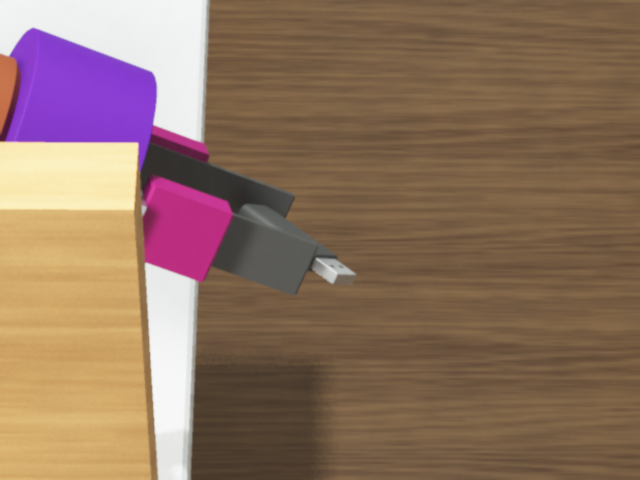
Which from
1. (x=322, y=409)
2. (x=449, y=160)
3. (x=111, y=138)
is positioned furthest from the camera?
(x=449, y=160)

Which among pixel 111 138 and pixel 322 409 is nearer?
pixel 111 138

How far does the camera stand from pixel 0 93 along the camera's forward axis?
3.123 feet

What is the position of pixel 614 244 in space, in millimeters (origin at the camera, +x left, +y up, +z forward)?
(-245, -4, 2247)

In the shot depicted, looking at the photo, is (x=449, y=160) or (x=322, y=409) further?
(x=449, y=160)

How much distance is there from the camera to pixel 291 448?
209.5 centimetres

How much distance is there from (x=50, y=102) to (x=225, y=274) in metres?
1.280

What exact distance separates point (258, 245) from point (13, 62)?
0.110 meters

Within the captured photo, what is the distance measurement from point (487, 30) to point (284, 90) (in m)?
0.199

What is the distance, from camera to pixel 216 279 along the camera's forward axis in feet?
7.274

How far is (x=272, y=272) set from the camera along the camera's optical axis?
0.985m

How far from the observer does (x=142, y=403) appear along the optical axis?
0.617 metres

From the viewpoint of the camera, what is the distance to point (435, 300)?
7.226ft

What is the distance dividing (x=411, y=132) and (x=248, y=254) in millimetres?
1363

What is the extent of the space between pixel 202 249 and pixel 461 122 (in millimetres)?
1394

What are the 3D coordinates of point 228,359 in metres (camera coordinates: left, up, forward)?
(0.073, -0.096, 2.157)

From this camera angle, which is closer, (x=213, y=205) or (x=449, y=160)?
(x=213, y=205)

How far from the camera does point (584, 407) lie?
212.5 centimetres

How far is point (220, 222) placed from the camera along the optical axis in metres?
0.963

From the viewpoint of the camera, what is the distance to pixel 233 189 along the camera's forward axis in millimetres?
1028

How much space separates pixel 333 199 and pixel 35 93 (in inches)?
52.87

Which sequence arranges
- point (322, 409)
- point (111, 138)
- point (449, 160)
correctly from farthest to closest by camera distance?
point (449, 160)
point (322, 409)
point (111, 138)

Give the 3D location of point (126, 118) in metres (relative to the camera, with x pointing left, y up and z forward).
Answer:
(0.068, 0.043, 0.954)
